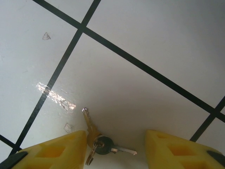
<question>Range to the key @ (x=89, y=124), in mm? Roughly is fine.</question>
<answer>Approximately 95 mm</answer>
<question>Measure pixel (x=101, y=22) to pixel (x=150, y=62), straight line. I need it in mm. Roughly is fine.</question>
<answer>Approximately 40 mm</answer>
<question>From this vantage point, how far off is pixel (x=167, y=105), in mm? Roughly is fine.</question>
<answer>Approximately 89 mm</answer>
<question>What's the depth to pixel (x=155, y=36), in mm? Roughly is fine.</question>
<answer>Approximately 84 mm</answer>
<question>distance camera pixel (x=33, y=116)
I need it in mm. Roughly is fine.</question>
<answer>Approximately 99 mm</answer>
